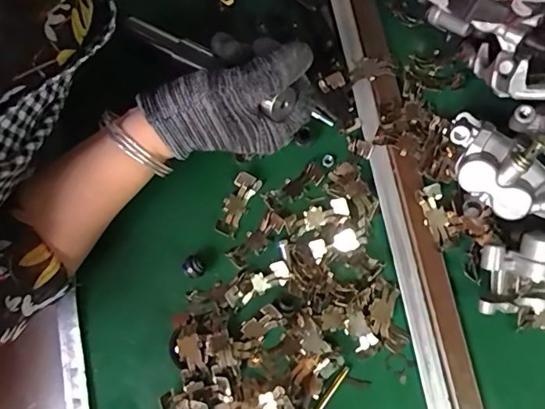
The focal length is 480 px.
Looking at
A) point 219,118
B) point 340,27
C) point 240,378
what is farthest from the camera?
point 340,27

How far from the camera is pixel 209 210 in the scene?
1.292 feet

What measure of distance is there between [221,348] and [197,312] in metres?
0.034

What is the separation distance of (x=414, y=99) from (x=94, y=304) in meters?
0.311

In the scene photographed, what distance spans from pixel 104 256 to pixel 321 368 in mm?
193

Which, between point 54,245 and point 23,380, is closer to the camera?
point 54,245

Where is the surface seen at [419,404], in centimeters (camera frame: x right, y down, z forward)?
(11.4, 15.5, 36.9)

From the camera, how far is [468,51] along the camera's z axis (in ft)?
1.337

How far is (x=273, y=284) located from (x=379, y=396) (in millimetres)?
118

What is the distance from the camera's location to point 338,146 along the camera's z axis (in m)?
0.405

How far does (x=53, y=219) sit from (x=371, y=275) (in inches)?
9.33

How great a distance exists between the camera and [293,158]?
403mm

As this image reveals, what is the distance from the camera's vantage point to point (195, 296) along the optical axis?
37.8cm

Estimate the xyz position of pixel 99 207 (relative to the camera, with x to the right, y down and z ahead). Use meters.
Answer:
(-0.122, 0.002, 0.338)

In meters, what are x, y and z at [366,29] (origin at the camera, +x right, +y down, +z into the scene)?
(0.083, -0.154, 0.421)

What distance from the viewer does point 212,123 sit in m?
0.311

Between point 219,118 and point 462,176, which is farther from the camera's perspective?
point 462,176

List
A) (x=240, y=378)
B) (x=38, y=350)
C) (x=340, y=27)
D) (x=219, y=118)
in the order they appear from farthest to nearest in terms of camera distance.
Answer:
(x=38, y=350) → (x=340, y=27) → (x=240, y=378) → (x=219, y=118)

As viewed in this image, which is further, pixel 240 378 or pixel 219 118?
pixel 240 378

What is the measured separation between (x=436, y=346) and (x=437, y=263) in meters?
0.065

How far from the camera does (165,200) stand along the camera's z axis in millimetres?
394

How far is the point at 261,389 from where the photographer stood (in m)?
0.362

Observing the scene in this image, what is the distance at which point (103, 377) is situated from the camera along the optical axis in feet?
1.202
